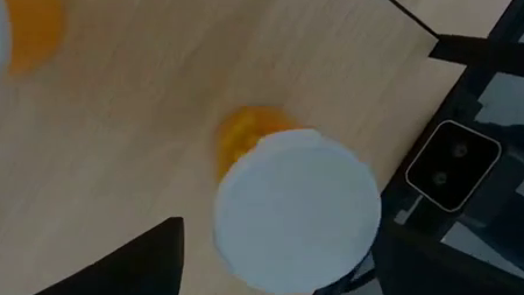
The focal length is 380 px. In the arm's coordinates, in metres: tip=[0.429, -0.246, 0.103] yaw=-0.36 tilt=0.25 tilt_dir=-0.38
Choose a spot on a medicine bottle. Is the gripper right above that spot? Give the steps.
Medicine bottle: at (296, 227)
Going straight down, the gripper lands at: (284, 236)
Offset right in the picture ≈ -0.001 m
Offset up in the picture ≈ 0.008 m
Picture right, in the arm's axes = (cos(yaw), sin(yaw)) = (cos(-0.36), sin(-0.36)) = (0.936, -0.352)
Picture up, in the arm's axes = (-sin(yaw), cos(yaw)) = (0.352, 0.936)
Move = offset right × picture right + offset up × picture up = -0.001 × (0.936, -0.352) + 0.008 × (0.352, 0.936) = (0.002, 0.008) m
Target = tip + move = (0.429, -0.246) + (0.002, 0.008) = (0.431, -0.238) m
Distance to move = √(0.002² + 0.008²) = 0.008 m
Lined up (within 0.02 m)? 0.008 < 0.02, so yes
